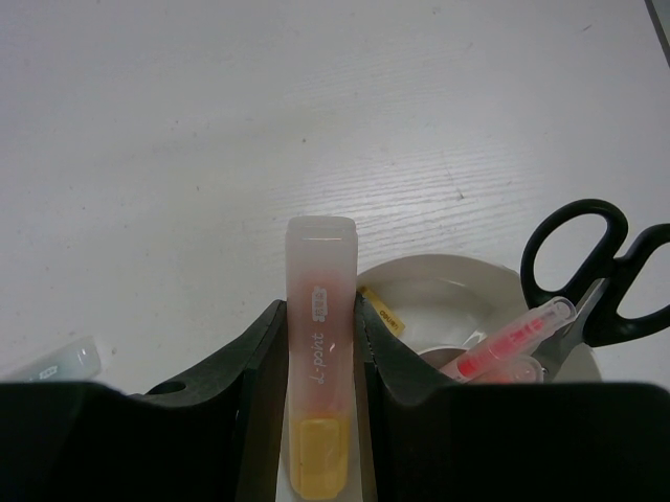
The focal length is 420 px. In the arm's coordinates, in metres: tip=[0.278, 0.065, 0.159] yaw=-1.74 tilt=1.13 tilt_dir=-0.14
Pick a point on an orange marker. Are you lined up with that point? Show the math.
Orange marker: at (319, 356)
Going straight down, the gripper lands at: (322, 307)
Gap right in the image ≈ 0.000 m
Gap up in the image ≈ -0.017 m
Image right, in the arm's axes = (cos(yaw), sin(yaw)) = (cos(-1.74), sin(-1.74)) = (-0.168, -0.986)
Image up, in the arm's axes = (-sin(yaw), cos(yaw)) = (0.986, -0.168)
Move = gap right · image right + gap up · image up = 0.000 · (-0.168, -0.986) + (-0.017) · (0.986, -0.168) = (-0.017, 0.003) m
Goal = tip + move = (0.278, 0.065) + (-0.017, 0.003) = (0.261, 0.068) m
Distance to move = √((-0.017)² + 0.003²) = 0.017 m
Lined up (within 0.02 m)? 0.017 < 0.02, so yes
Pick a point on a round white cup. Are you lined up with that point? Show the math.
Round white cup: at (440, 304)
Going straight down, the gripper lands at: (322, 307)
Gap right in the image ≈ 0.065 m
Gap up in the image ≈ 0.017 m
Image right, in the arm's axes = (cos(yaw), sin(yaw)) = (cos(-1.74), sin(-1.74)) = (-0.168, -0.986)
Image up, in the arm's axes = (-sin(yaw), cos(yaw)) = (0.986, -0.168)
Move = gap right · image right + gap up · image up = 0.065 · (-0.168, -0.986) + 0.017 · (0.986, -0.168) = (0.006, -0.067) m
Goal = tip + move = (0.278, 0.065) + (0.006, -0.067) = (0.284, -0.002) m
Distance to move = √(0.006² + (-0.067)²) = 0.067 m
Lined up (within 0.02 m)? 0.067 ≥ 0.02, so no
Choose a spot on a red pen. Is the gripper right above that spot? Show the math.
Red pen: at (503, 345)
Going straight down, the gripper lands at: (322, 307)
Gap right in the image ≈ 0.068 m
Gap up in the image ≈ -0.014 m
Image right, in the arm's axes = (cos(yaw), sin(yaw)) = (cos(-1.74), sin(-1.74)) = (-0.168, -0.986)
Image up, in the arm's axes = (-sin(yaw), cos(yaw)) = (0.986, -0.168)
Move = gap right · image right + gap up · image up = 0.068 · (-0.168, -0.986) + (-0.014) · (0.986, -0.168) = (-0.025, -0.065) m
Goal = tip + move = (0.278, 0.065) + (-0.025, -0.065) = (0.253, 0.000) m
Distance to move = √((-0.025)² + (-0.065)²) = 0.070 m
Lined up (within 0.02 m)? 0.070 ≥ 0.02, so no
